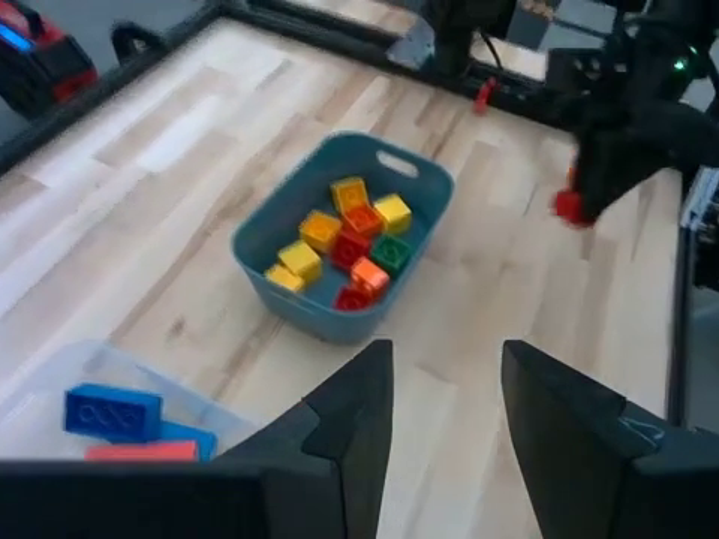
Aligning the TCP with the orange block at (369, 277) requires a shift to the left.
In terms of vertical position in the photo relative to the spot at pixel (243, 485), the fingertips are further up.
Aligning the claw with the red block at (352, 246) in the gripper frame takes 0.07 meters to the left and 0.09 meters down.
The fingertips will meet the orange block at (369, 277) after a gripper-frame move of 0.05 meters to the left, 0.11 meters down and 0.34 meters forward.
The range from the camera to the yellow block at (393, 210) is 0.52 meters.
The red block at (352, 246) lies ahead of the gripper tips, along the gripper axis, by 0.38 meters.
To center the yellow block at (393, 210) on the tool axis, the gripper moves 0.03 meters to the left and 0.06 meters down.
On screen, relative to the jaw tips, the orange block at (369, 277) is higher.
